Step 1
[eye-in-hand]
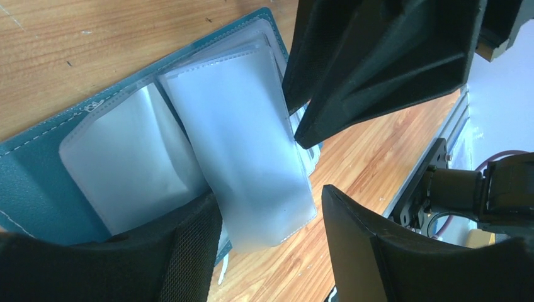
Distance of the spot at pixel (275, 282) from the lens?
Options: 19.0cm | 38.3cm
19.0cm
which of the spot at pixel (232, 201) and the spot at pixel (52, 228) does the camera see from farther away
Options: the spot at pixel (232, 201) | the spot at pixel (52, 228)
the spot at pixel (232, 201)
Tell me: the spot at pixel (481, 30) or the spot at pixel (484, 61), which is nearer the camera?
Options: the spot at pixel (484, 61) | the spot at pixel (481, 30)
the spot at pixel (481, 30)
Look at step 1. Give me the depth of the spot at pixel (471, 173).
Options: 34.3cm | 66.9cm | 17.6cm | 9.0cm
34.3cm
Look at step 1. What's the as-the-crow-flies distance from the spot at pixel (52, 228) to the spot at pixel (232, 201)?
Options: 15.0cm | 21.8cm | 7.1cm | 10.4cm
7.1cm
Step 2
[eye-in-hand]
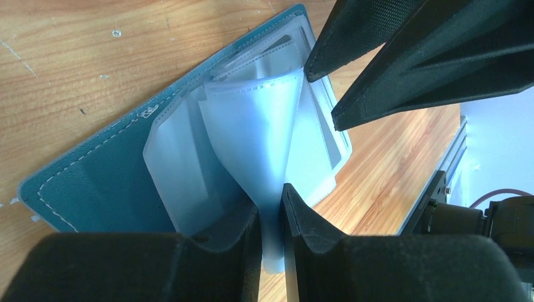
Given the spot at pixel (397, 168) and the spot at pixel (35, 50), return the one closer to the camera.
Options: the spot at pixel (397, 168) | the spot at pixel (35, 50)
the spot at pixel (35, 50)
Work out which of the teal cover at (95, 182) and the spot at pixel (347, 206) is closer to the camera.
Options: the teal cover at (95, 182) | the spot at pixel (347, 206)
the teal cover at (95, 182)
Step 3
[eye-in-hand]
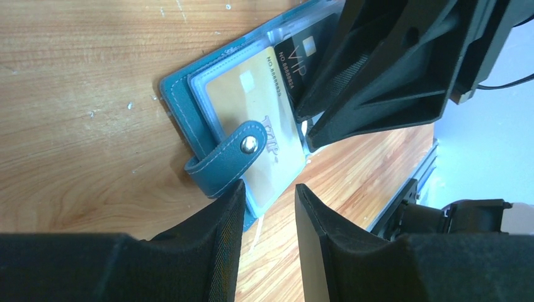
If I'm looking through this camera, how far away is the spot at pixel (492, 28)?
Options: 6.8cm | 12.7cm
12.7cm
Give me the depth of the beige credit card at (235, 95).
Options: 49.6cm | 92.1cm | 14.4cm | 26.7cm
14.4cm
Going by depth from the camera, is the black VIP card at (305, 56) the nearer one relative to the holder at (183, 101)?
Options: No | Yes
No
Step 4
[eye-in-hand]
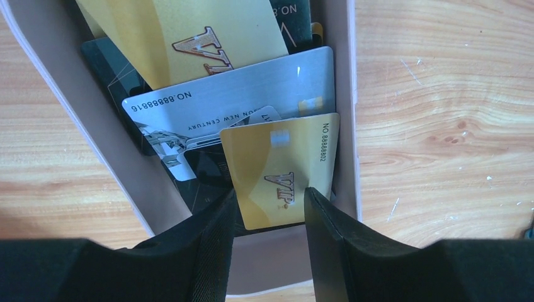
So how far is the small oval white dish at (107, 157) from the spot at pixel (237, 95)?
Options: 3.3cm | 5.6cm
5.6cm
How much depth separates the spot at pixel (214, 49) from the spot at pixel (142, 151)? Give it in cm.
2.5cm.
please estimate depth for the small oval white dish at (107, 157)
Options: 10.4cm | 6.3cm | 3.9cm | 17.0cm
10.4cm
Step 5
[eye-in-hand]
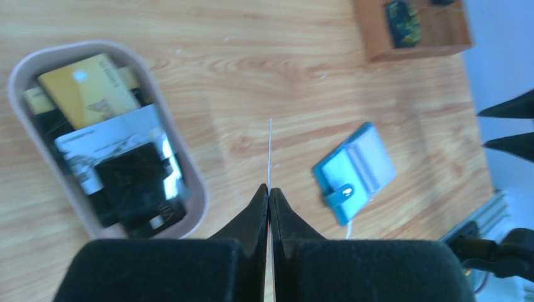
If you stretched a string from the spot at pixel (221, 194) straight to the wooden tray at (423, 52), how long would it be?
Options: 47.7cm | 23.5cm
47.7cm
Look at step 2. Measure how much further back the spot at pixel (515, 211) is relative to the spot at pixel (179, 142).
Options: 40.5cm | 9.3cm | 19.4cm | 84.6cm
19.4cm
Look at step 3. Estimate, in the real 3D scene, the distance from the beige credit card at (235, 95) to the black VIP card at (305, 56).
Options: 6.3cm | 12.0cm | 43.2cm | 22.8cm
6.3cm
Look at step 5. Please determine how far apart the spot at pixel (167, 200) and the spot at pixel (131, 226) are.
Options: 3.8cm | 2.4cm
3.8cm
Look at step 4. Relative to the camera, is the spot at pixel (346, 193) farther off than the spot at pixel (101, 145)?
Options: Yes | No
Yes
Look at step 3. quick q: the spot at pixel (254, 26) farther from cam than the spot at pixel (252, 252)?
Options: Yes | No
No
